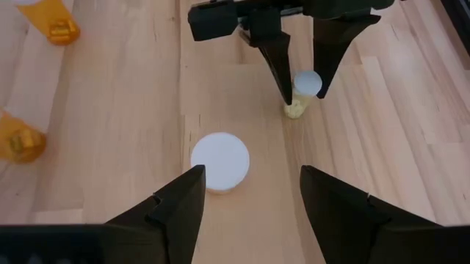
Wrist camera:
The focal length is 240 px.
Q: Treating the picture as a map oriented with south at the top, which is further south: the white cap seen at x=219, y=151 or the bottle seen at x=307, y=80?
A: the bottle
Q: Cropping away the half of the image with the bottle seen at x=307, y=80, which half would be kept, right or left?
A: left
Q: After a 180-degree roll of the camera about its lens axis, is the bottle seen at x=307, y=80 pictured to the right or left of the white cap seen at x=219, y=151?
A: left
